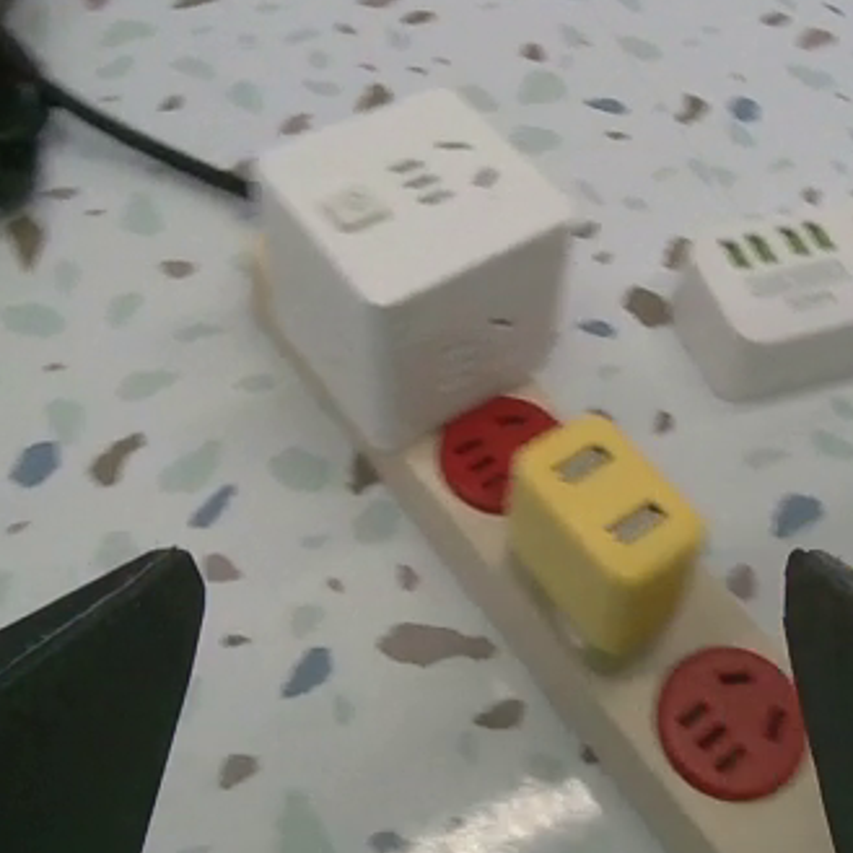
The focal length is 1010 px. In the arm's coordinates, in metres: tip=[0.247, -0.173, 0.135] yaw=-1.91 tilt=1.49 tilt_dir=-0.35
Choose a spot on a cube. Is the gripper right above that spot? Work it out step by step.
Cube: at (416, 237)
Where the gripper would land: (467, 811)
Offset right in the picture ≈ -0.017 m
Offset up in the picture ≈ 0.103 m
Picture right, in the arm's axes = (cos(yaw), sin(yaw)) = (cos(-1.91), sin(-1.91)) = (-0.333, -0.943)
Picture up, in the arm's axes = (-sin(yaw), cos(yaw)) = (0.943, -0.333)
Move = offset right × picture right + offset up × picture up = -0.017 × (-0.333, -0.943) + 0.103 × (0.943, -0.333) = (0.103, -0.018) m
Target = tip + move = (0.247, -0.173) + (0.103, -0.018) = (0.350, -0.191) m
Length of the move = √(0.103² + (-0.018)²) = 0.105 m
Lined up (within 0.02 m)? 0.105 ≥ 0.02, so no
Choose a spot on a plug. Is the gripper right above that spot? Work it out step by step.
Plug: at (600, 530)
Where the gripper would land: (467, 811)
Offset right in the picture ≈ 0.024 m
Offset up in the picture ≈ 0.037 m
Picture right, in the arm's axes = (cos(yaw), sin(yaw)) = (cos(-1.91), sin(-1.91)) = (-0.333, -0.943)
Picture up, in the arm's axes = (-sin(yaw), cos(yaw)) = (0.943, -0.333)
Move = offset right × picture right + offset up × picture up = 0.024 × (-0.333, -0.943) + 0.037 × (0.943, -0.333) = (0.027, -0.035) m
Target = tip + move = (0.247, -0.173) + (0.027, -0.035) = (0.274, -0.208) m
Length of the move = √(0.027² + (-0.035)²) = 0.044 m
Lined up (within 0.02 m)? 0.044 ≥ 0.02, so no
